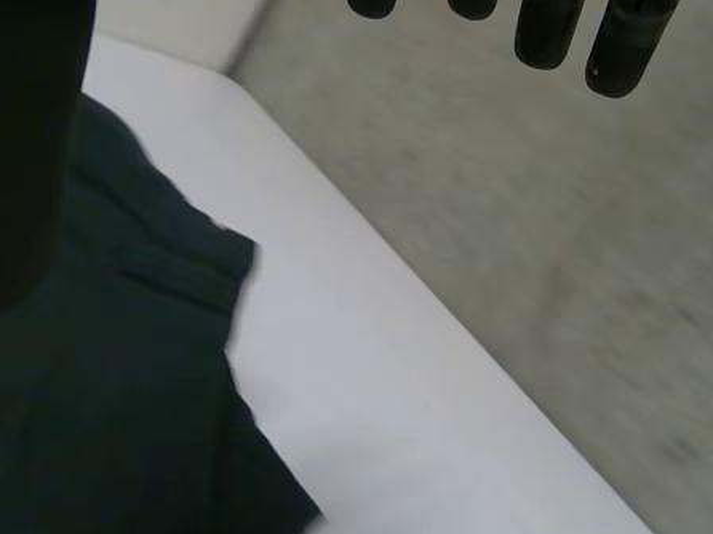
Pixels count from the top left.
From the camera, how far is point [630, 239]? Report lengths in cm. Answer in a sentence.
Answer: The depth of point [630, 239] is 59.9 cm.
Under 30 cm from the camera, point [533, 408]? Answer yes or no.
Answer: No
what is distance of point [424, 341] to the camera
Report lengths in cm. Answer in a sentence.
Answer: Seen from the camera, point [424, 341] lies at a depth of 63.6 cm.
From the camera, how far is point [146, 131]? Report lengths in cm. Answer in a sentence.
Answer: Seen from the camera, point [146, 131] lies at a depth of 68.2 cm.
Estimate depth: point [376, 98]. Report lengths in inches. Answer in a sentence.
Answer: From the viewpoint of this photo, point [376, 98] is 31.0 in away.
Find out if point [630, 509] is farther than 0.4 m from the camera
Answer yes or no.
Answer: Yes
